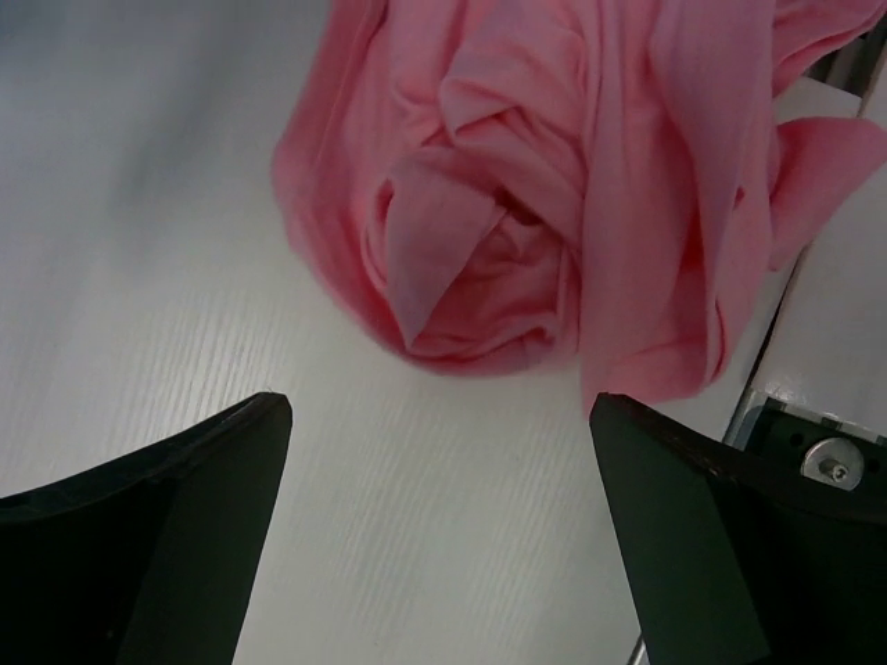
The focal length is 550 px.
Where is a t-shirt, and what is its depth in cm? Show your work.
Location: (528, 194)
Endpoints: (280, 206), (839, 206)
Size in pixels = 839 - 280 = 559 px
True size: about 23.7 cm
Distance from the camera = focal length * true size / size in pixels = 550 * 23.7 / 559 = 23.3 cm
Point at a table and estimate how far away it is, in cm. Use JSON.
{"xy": [168, 209], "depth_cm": 23.8}
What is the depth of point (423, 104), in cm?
22.8
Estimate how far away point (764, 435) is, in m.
0.243
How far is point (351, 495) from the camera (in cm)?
25.4
